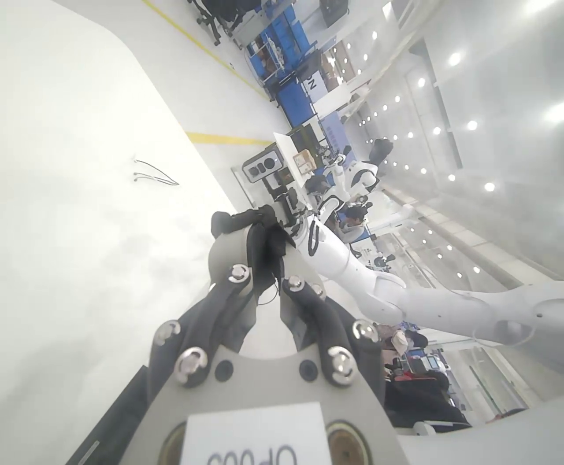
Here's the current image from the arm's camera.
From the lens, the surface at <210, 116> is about 86.1 inches away.
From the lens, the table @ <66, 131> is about 12.0 inches away.
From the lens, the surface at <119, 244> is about 12.0 inches away.
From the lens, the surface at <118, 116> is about 15.6 inches away.
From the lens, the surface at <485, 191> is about 177.3 inches away.
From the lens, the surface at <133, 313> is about 11.2 inches away.
